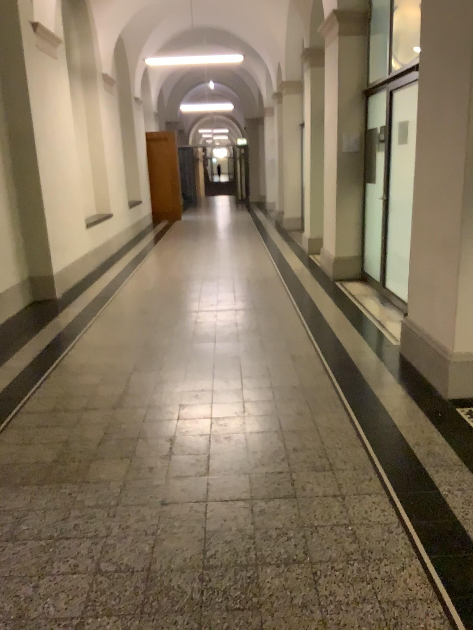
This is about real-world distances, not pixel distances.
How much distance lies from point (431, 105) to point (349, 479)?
88.6 inches

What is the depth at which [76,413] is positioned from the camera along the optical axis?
326cm

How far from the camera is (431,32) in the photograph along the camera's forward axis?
3027 millimetres

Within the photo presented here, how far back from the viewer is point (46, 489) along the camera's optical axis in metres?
2.49

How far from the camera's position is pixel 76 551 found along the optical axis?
6.84ft

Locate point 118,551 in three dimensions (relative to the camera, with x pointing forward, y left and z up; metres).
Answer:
(2.08, 0.47, -0.94)

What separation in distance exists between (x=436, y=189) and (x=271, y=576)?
8.24 feet

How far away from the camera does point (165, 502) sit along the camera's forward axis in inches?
93.2

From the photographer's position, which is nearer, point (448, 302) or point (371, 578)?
point (371, 578)

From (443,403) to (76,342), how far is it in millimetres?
3040

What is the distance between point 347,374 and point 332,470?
123 cm

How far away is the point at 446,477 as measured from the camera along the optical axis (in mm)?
2441

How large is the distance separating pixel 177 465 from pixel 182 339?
197cm

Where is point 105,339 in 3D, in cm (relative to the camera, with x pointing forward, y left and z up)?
(464, 116, -23)

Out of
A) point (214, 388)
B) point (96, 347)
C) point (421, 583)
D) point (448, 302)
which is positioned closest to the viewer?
point (421, 583)

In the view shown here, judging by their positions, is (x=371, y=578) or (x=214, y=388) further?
(x=214, y=388)

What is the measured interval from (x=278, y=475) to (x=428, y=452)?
78 cm

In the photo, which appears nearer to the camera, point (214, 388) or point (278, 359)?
point (214, 388)

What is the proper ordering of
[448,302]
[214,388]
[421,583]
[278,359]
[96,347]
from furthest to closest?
[96,347] → [278,359] → [214,388] → [448,302] → [421,583]

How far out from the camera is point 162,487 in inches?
97.5

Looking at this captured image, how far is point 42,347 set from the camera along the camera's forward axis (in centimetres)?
444

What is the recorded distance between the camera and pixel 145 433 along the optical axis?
2.98 meters

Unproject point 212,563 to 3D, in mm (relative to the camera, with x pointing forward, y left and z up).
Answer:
(1990, 97, -946)
